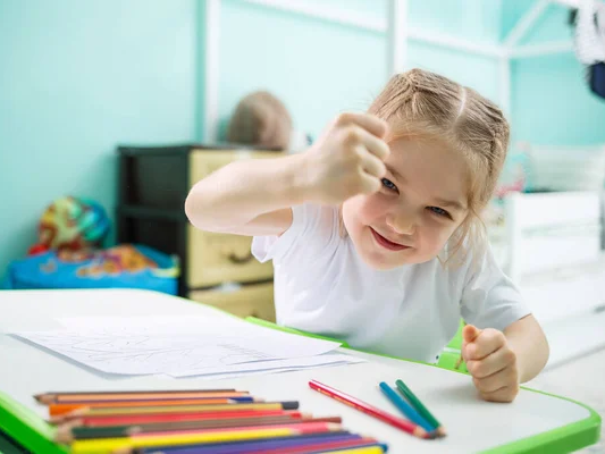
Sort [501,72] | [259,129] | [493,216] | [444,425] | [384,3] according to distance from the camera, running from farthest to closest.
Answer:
[501,72]
[384,3]
[259,129]
[493,216]
[444,425]

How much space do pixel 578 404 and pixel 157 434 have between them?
0.32 metres

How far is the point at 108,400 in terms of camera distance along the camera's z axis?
402 millimetres

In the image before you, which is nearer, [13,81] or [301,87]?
[13,81]

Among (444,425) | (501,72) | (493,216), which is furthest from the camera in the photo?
(501,72)

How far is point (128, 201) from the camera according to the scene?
90.1 inches

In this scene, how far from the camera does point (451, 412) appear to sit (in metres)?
0.45

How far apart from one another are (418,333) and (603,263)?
6.43 feet

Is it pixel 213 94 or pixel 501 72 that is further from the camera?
pixel 501 72

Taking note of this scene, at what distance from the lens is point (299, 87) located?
276 centimetres

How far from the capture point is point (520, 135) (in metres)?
3.65

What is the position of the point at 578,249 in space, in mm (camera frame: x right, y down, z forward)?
(972, 78, 2300)

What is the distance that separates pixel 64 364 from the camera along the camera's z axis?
52 centimetres

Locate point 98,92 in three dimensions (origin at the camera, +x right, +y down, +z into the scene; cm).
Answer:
(-68, -45, 220)

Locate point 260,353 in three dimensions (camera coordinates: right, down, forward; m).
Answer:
(-0.04, 0.11, 0.59)

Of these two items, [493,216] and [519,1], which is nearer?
[493,216]

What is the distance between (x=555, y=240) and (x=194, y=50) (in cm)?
145

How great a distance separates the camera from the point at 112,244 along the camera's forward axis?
7.64 feet

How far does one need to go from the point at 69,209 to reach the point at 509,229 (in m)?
1.35

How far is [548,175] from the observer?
2.86 meters

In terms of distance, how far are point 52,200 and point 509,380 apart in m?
1.91

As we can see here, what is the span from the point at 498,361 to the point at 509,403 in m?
0.03

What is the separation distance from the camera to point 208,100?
8.01 feet
